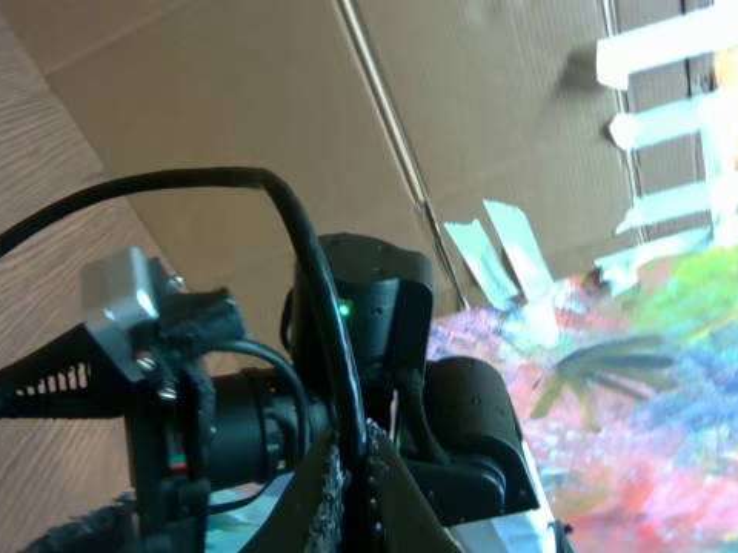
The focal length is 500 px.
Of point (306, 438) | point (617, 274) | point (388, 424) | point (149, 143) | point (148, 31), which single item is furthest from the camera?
point (617, 274)

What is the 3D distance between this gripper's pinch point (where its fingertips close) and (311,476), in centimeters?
2.5

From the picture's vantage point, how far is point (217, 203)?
0.785m

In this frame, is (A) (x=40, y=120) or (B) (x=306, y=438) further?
(A) (x=40, y=120)

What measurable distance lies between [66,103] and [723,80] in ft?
3.013

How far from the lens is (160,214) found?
79.5 centimetres

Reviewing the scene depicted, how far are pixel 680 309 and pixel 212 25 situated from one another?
34.92 inches

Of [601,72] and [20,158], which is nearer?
[20,158]

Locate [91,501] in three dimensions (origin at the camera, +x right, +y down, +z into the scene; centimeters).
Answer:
(-31.4, 25.5, 55.4)

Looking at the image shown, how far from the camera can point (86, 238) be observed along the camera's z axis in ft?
2.205

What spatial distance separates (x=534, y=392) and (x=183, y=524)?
91.5cm

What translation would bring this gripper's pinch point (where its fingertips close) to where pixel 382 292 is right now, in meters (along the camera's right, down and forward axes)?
(0.009, -0.026, 0.136)

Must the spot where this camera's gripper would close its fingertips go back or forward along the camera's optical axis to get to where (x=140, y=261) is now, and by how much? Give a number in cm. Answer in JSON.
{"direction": "forward", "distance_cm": 10.3}

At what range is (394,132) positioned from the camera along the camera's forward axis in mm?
718

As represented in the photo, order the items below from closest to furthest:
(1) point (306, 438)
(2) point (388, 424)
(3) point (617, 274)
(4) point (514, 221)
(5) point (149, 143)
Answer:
1. (1) point (306, 438)
2. (2) point (388, 424)
3. (5) point (149, 143)
4. (4) point (514, 221)
5. (3) point (617, 274)

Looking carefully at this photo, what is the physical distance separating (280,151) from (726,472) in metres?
1.194

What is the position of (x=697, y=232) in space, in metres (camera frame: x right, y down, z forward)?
(0.529, -0.071, 0.808)

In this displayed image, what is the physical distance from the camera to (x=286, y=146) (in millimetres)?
731

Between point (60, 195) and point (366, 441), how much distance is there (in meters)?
0.710

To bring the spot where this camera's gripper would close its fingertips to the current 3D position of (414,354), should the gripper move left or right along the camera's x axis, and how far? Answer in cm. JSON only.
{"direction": "right", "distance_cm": 2.5}

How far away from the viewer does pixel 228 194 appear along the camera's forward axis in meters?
0.777

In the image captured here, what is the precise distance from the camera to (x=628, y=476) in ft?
3.767

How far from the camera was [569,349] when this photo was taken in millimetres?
946

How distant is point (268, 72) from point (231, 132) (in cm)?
10.4

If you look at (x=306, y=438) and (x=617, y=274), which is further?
(x=617, y=274)

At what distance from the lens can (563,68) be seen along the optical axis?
26.45 inches

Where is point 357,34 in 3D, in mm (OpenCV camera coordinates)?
(-15, -316, 650)
